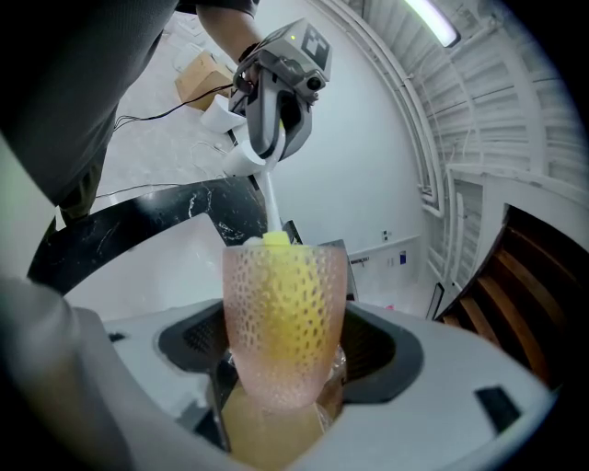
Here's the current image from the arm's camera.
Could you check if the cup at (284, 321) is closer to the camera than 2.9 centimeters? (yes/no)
no
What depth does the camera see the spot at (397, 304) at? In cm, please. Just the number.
241.6
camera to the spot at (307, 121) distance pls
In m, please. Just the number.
0.157
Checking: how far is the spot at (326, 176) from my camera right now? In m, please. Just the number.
1.909
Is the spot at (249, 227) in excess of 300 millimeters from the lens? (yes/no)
yes
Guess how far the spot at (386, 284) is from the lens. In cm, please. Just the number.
233.3
